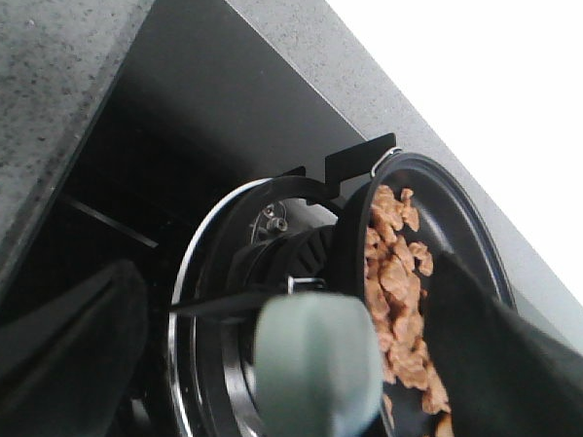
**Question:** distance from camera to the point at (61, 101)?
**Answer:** That's 20.4 cm.

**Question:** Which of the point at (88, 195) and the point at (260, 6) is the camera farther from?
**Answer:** Probably the point at (260, 6).

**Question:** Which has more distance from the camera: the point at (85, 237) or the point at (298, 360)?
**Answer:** The point at (85, 237), it's more distant.

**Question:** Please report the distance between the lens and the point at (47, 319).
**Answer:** Roughly 8.2 cm from the viewpoint.

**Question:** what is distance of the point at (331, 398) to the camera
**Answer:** Estimated at 9.8 cm.

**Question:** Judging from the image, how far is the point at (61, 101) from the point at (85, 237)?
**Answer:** About 6.0 cm apart.

